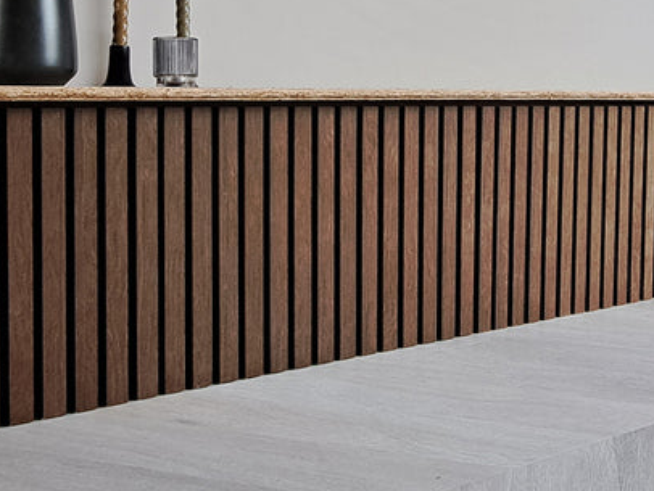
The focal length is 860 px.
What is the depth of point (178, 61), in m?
1.490
